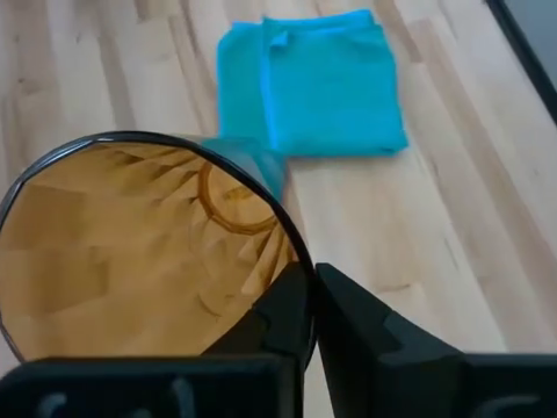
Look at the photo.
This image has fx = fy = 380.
measured distance the surface at (7, 92) to the surface at (57, 239) - 331 mm
measured distance the surface at (418, 297) to the surface at (269, 137) - 187 mm
measured distance the surface at (193, 49) to the surface at (310, 83) - 126 mm
farther from lens, the surface at (418, 297) or the surface at (518, 92) - the surface at (518, 92)
